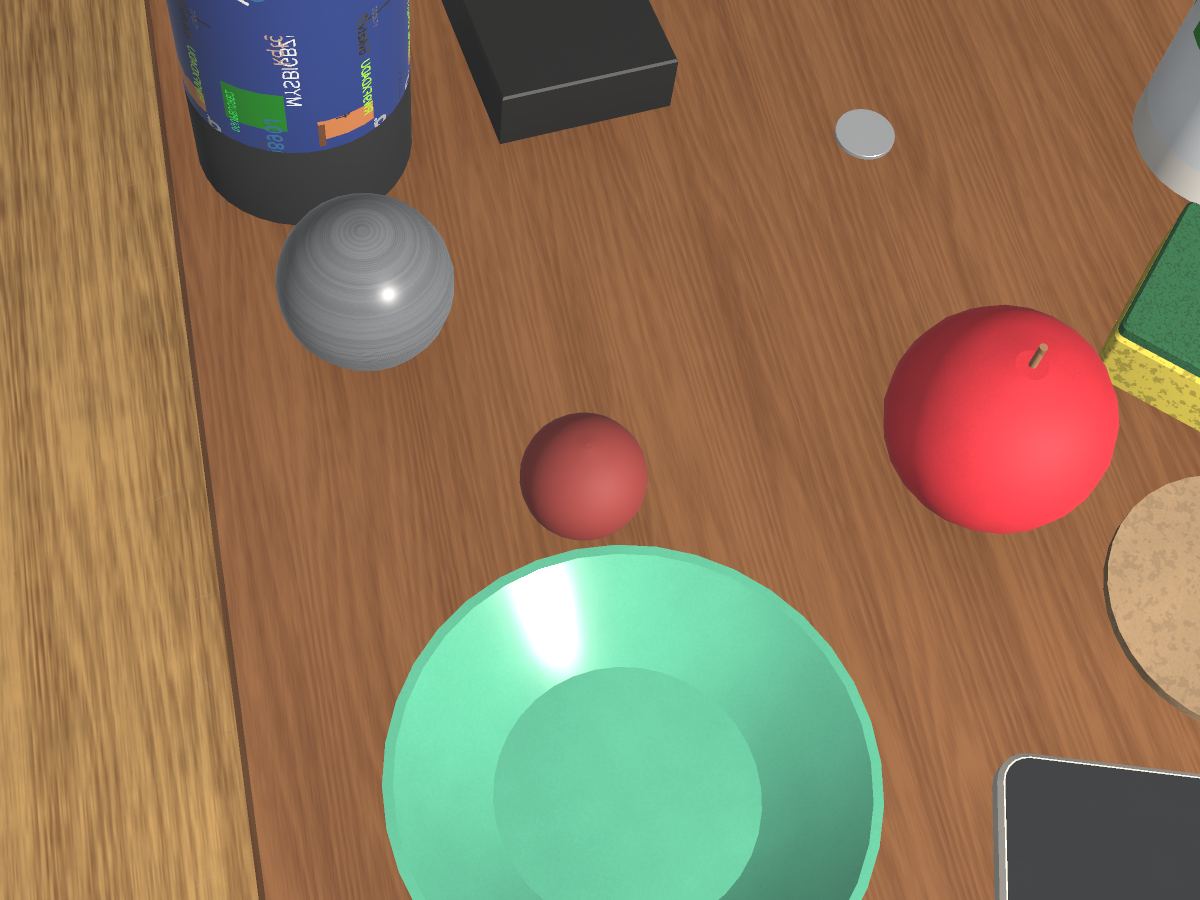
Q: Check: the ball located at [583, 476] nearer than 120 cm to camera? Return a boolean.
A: true
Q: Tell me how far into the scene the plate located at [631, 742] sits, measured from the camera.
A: 48.6 cm
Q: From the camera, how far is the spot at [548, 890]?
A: 46.3 cm
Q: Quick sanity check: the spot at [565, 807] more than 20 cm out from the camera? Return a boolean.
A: true
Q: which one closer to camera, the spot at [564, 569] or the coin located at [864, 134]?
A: the spot at [564, 569]
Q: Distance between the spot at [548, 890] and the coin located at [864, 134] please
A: 30.2 cm
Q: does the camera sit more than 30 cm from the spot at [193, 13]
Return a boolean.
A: true
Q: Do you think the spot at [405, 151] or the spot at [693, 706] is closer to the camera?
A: the spot at [693, 706]
